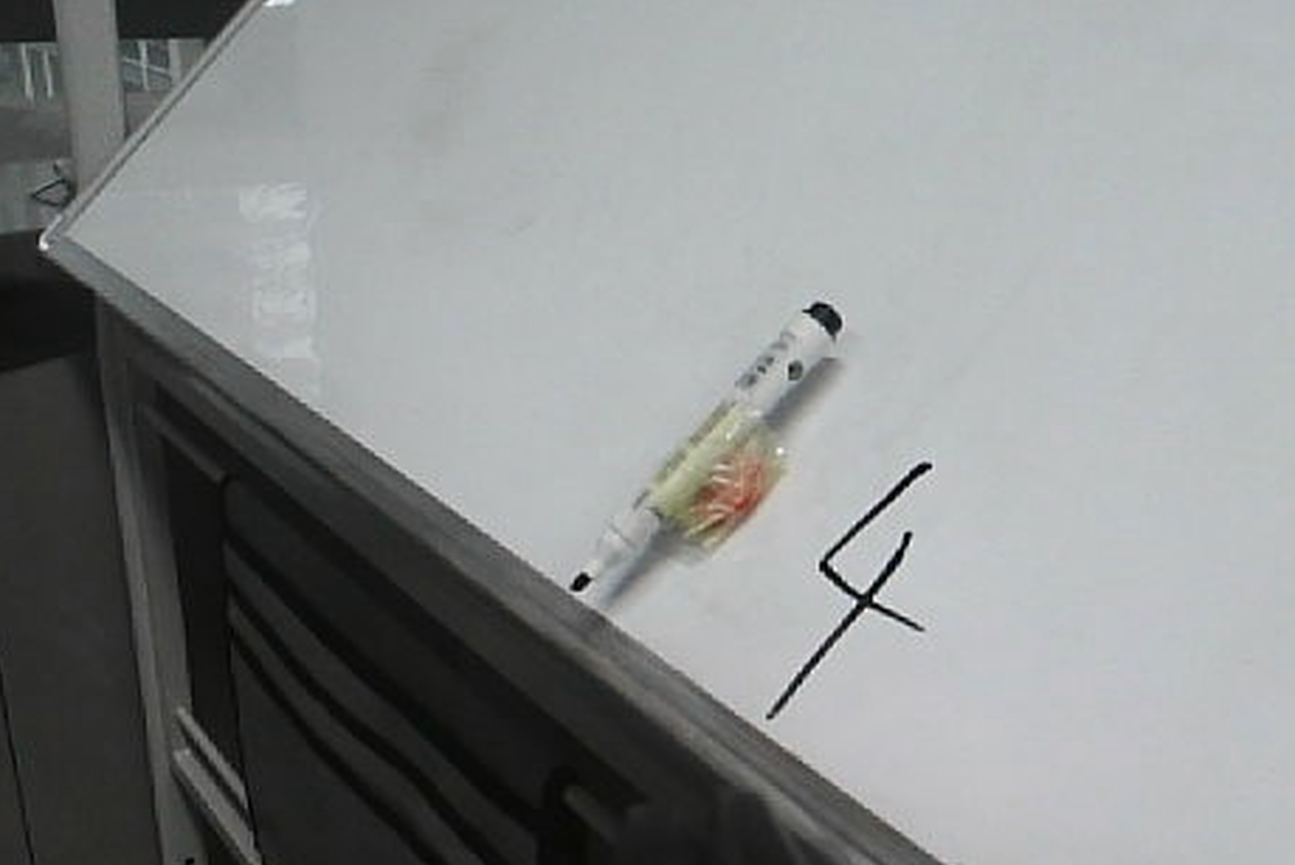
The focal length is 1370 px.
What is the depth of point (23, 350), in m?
0.453
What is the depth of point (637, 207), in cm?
59.2
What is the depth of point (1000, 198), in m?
0.481
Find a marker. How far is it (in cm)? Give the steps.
Location: (775, 376)
Opposite edges: (602, 582), (838, 317)
Apparent size = √((838 - 602)² + (582 - 317)²) = 355 px
True size ≈ 12.4 cm
Depth = focal length · true size / apparent size = 1370 · 12.4 / 355 = 47.9 cm
